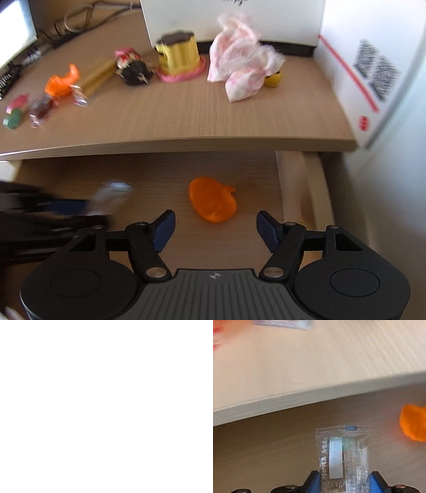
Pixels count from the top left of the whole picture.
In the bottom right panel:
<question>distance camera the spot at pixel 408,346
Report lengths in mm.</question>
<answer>167mm</answer>
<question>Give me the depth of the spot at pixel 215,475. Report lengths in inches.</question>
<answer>8.2in</answer>
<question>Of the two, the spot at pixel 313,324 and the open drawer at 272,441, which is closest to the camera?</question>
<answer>the spot at pixel 313,324</answer>
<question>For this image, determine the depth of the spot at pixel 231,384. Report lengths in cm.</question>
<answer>13.0cm</answer>
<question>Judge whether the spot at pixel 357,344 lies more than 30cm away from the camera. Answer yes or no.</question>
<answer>no</answer>
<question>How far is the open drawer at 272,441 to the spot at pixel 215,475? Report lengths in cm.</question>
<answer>7.3cm</answer>
